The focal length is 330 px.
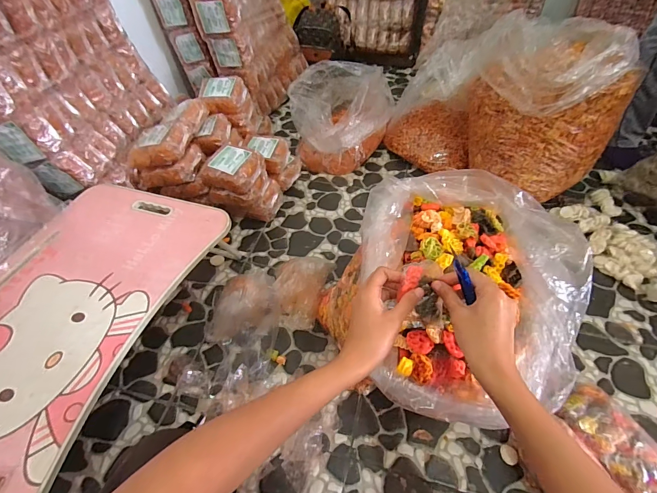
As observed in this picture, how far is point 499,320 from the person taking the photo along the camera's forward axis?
1.041 ft

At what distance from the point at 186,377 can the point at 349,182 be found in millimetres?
761

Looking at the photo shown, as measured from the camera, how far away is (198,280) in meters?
0.898

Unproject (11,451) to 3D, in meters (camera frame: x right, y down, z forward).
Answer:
(-0.426, 0.276, 0.446)

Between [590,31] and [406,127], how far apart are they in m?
0.533

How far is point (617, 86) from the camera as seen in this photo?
29.53 inches

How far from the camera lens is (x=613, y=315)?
2.629 feet

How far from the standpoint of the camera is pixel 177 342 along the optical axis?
0.793 metres

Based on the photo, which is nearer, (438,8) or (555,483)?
(555,483)

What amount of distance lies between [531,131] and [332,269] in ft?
2.095

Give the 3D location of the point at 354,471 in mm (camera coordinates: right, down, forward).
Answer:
(49, 427, 628)

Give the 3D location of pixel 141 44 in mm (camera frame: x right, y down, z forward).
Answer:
(-660, -714, 1167)

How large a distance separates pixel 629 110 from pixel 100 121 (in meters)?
1.580

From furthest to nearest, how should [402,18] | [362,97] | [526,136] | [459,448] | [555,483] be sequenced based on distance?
[402,18] → [362,97] → [526,136] → [459,448] → [555,483]

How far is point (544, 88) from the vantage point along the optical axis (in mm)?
766

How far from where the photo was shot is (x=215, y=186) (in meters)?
0.910

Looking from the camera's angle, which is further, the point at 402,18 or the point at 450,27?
the point at 402,18

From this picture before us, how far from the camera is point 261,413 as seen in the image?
291 millimetres

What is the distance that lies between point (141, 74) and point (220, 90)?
21.7 cm

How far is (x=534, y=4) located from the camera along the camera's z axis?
4.509 feet

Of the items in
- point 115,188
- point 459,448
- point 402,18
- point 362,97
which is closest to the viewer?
point 459,448

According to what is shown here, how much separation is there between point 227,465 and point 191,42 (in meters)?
1.356

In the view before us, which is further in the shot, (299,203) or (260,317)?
(299,203)
